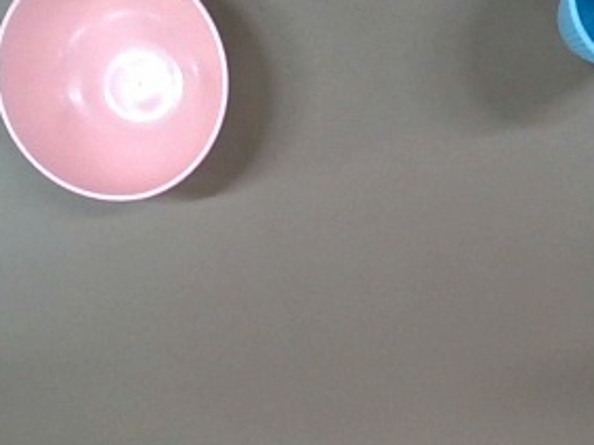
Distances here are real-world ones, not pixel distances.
dist the spot at x=231, y=173 to the spot at x=592, y=276: 23.9 cm
the spot at x=231, y=173 distance to camera: 52.9 cm
the spot at x=141, y=202 → the spot at x=5, y=347 length: 14.2 cm
